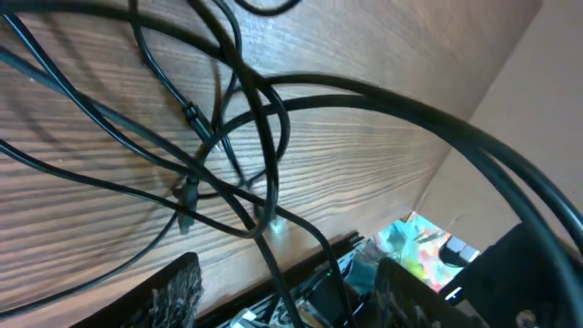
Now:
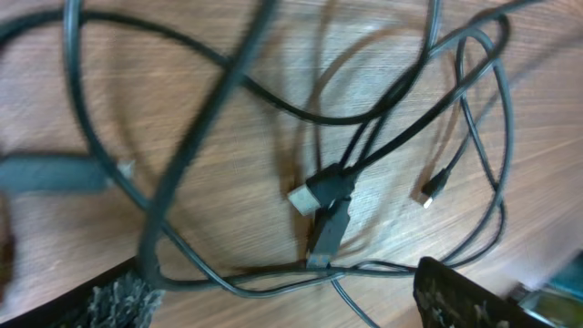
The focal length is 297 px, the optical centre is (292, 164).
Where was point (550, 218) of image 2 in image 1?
[386, 185]
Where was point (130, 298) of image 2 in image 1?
on the gripper
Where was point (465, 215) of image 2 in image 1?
[332, 155]
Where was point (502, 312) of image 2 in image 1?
on the gripper
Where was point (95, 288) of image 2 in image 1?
on the gripper
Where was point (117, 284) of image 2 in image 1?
on the gripper
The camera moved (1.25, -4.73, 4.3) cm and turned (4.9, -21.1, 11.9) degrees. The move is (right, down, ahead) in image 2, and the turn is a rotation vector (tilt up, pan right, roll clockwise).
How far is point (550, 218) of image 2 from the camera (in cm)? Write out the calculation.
Match in image 1: (386, 185)
Lens distortion: small
With the camera's turn undone = (386, 185) rotated by (-4.9, 21.1, -11.9) degrees = (536, 181)
Disparity in y = 181 − 218 = -37 px
Pixels from centre = 181 − 164 = 17 px
Depth = (focal length × move down − pixels from centre × move ahead) / disparity = (297 × (-4.73) − 17 × 4.3) / (-37) = (-1404.81 − 73.1) / (-37) = -1477.91 / (-37) = 39.9 cm
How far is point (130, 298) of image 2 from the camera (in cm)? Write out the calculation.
Match in image 1: it moves with the camera, so can't triangulate
Depth by eye ≈ 7.8 cm
